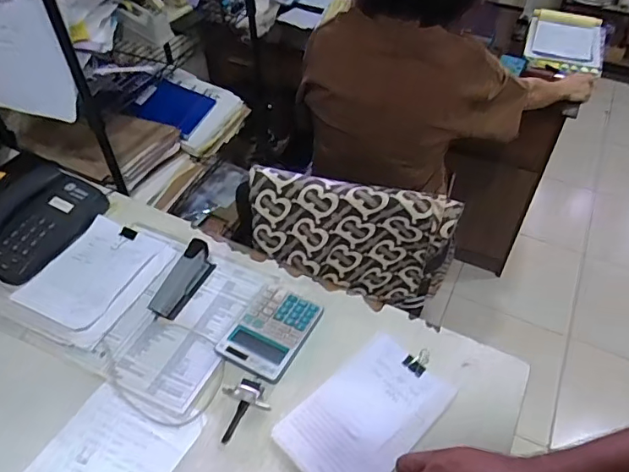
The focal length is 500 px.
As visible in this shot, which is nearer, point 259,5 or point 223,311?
point 223,311

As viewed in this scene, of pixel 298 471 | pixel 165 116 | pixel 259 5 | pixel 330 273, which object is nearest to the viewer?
pixel 298 471

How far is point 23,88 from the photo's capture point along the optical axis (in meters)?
0.896

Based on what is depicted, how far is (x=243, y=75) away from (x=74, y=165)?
28.73 inches

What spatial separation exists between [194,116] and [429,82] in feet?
2.395

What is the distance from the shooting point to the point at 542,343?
65.16 inches

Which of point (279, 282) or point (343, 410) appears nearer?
point (343, 410)

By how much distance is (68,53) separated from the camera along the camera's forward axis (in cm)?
83.8

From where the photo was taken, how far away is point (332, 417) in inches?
26.49

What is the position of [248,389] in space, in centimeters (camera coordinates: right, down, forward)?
(-8.8, 20.7, 68.0)

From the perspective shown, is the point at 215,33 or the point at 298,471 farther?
the point at 215,33

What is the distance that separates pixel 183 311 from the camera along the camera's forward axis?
31.67 inches

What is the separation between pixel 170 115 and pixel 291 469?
3.380ft

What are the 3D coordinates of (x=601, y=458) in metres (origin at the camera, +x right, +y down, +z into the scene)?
(0.234, 0.182, 0.404)

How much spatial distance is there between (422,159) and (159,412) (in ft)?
2.212

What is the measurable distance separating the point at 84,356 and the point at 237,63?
1166mm

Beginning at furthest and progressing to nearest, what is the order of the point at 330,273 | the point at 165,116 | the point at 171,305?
1. the point at 165,116
2. the point at 330,273
3. the point at 171,305

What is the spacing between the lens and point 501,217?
1605 millimetres

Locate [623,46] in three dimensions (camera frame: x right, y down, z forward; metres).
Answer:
(1.388, -0.852, 2.179)

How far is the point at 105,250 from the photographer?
0.872m

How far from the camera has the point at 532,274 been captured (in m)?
1.766

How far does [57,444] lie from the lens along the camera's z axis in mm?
663

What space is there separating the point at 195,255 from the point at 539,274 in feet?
4.575
